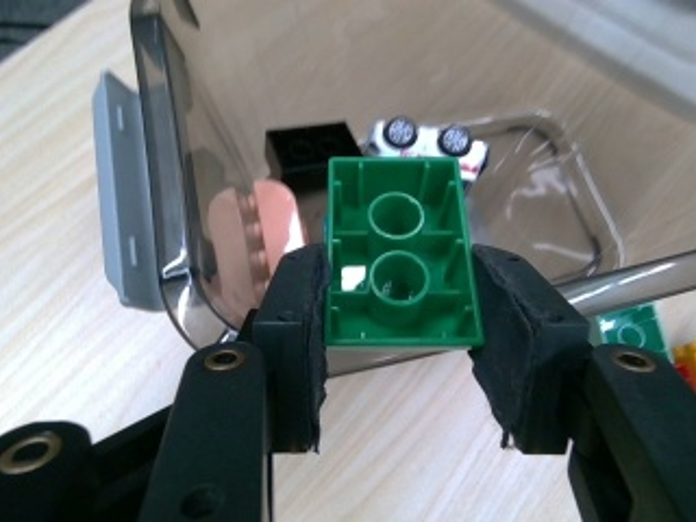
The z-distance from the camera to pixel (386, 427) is 23.8 cm.
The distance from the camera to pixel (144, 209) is 16.3 cm.
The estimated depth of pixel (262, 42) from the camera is 32.0 cm.
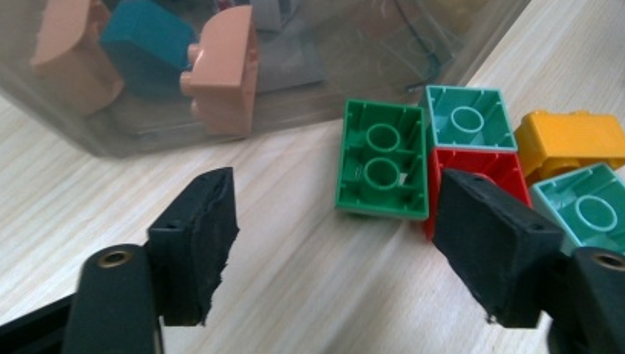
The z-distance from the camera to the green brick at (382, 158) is 12.4 cm.
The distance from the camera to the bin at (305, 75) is 12.7 cm.
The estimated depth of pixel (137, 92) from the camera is 11.3 cm.
